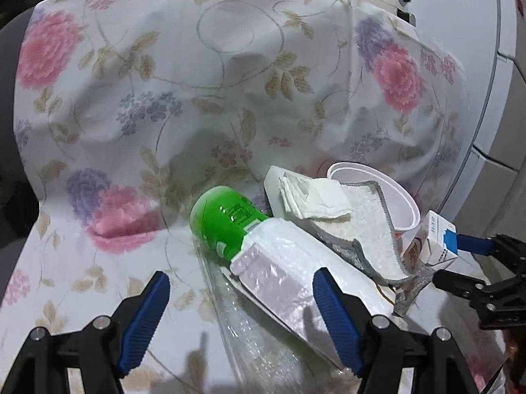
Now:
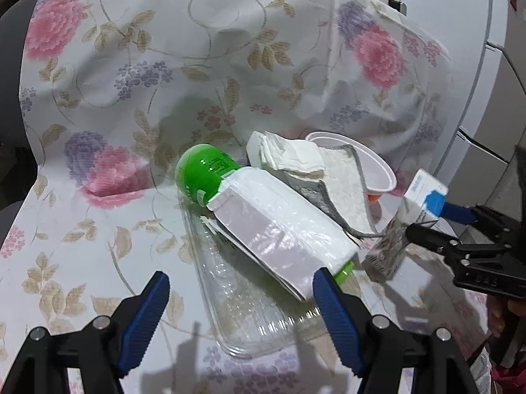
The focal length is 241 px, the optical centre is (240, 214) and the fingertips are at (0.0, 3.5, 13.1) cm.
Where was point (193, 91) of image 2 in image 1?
[206, 125]
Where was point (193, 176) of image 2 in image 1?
[211, 226]
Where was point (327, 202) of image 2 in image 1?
[361, 259]
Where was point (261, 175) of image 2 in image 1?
[287, 229]
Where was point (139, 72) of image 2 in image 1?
[144, 104]
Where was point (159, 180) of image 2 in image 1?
[171, 220]
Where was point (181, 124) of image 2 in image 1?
[193, 161]
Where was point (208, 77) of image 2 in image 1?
[221, 109]
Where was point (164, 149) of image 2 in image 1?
[176, 188]
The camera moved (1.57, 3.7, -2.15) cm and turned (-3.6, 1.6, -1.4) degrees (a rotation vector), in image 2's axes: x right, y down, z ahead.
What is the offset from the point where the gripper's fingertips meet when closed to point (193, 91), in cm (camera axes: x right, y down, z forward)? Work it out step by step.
In image 1: (206, 125)
Lens distortion: too large to triangulate
Depth ≈ 26.6 cm
Right of the camera ≈ -5.7 cm
Down from the camera ≈ -15.2 cm
Offset = (right, down, depth) - fingertips = (-5.7, -15.2, 26.6) - (0.0, 3.5, 13.1) = (-5.7, -18.7, 13.5) cm
If I closed now, would that point be between the fingertips? no
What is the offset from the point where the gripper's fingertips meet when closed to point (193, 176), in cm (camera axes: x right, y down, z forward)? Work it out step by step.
In image 1: (211, 226)
Lens distortion: small
With the camera's turn undone = (211, 226) rotated by (3.6, -1.6, 1.4) degrees = (204, 210)
Parallax in y = 210 - 176 = 34 px
Pixels from centre = 210 - 214 = -4 px
Depth = (focal length · move down - pixels from centre · move ahead) / parallax = (241 · 3.7 - (-4) · (-2.15)) / 34 = (891.7 - 8.6) / 34 = 883.1 / 34 = 26.0 cm
Right of the camera ≈ -5.2 cm
Down from the camera ≈ -4.2 cm
Offset = (right, down, depth) - fingertips = (-5.2, -4.2, 26.0) - (0.0, 3.5, 13.1) = (-5.2, -7.7, 12.9) cm
If I closed now, would that point be between the fingertips? no
